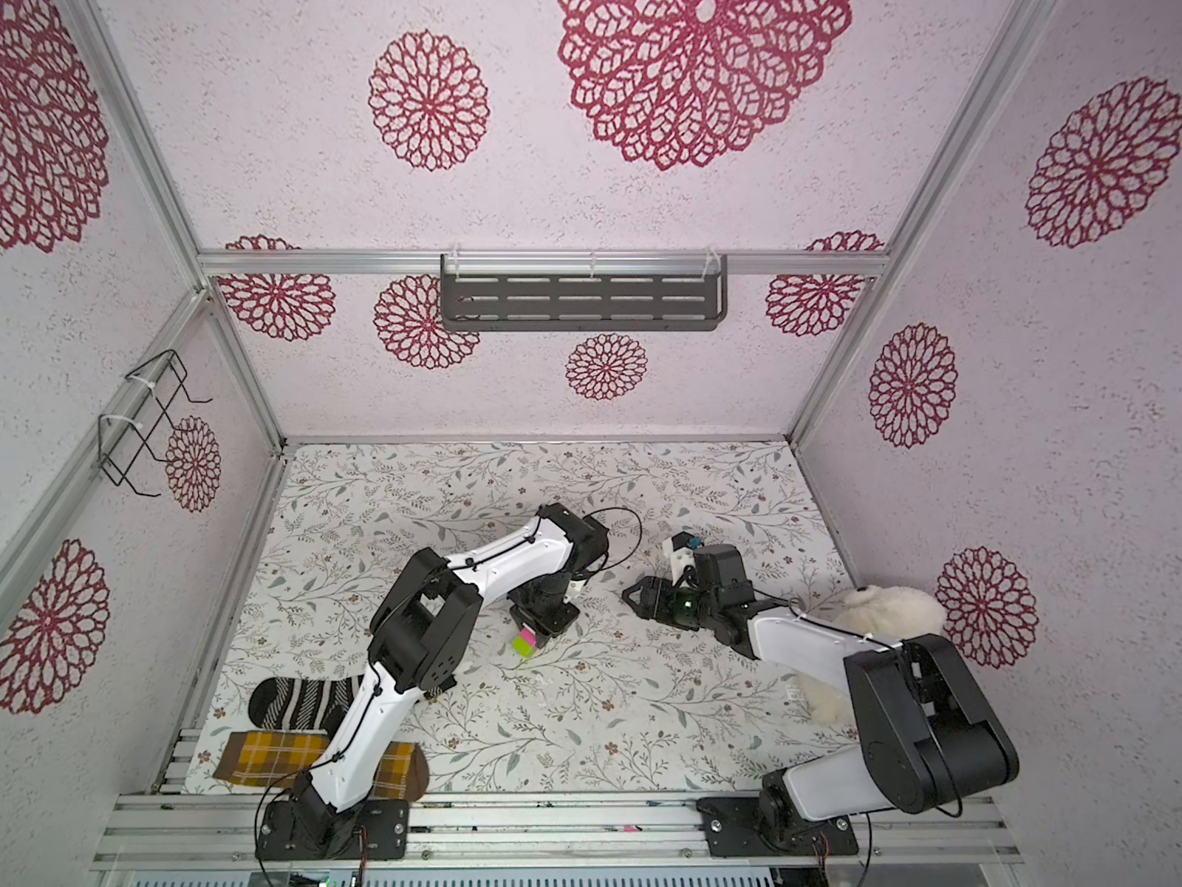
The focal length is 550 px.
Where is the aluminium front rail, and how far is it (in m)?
(205, 834), 0.767 m
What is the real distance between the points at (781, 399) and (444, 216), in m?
0.801
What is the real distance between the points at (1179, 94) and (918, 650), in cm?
63.1
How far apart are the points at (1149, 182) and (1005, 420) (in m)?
0.288
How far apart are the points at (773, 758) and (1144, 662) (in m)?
0.427
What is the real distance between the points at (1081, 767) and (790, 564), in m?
0.452
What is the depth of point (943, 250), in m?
0.870
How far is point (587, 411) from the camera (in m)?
1.237
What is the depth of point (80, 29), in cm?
69.6
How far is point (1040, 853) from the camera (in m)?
0.711
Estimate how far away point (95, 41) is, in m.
0.705
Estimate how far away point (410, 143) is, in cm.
82.2
